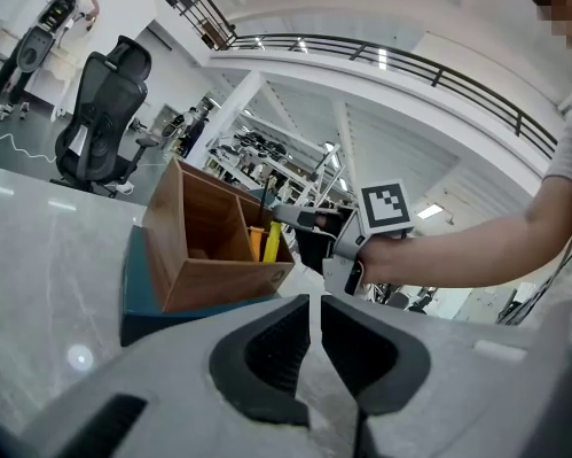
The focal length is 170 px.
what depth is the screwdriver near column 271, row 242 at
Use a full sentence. The screwdriver near column 271, row 242 is at a depth of 25.9 centimeters.
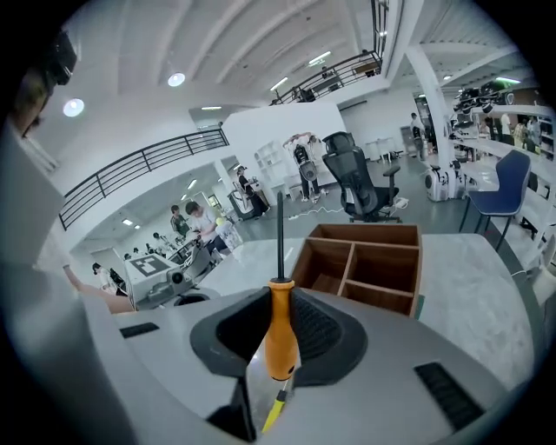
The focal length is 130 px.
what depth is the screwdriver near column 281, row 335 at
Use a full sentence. The screwdriver near column 281, row 335 is at a depth of 9.6 centimeters.
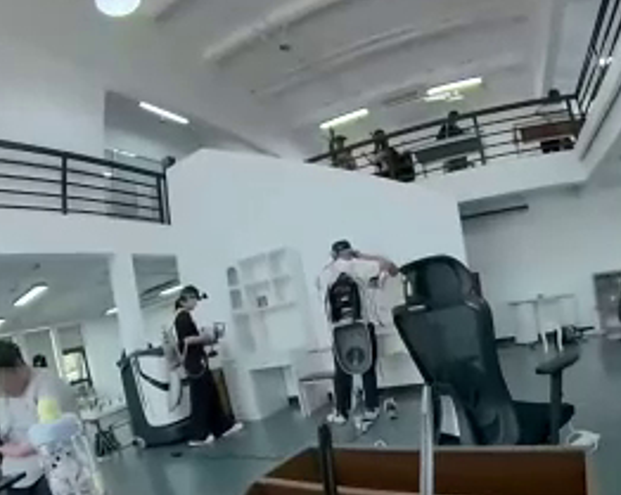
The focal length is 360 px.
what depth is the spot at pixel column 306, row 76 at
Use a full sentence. The spot at pixel column 306, row 76 is at a depth of 609.0 centimeters.
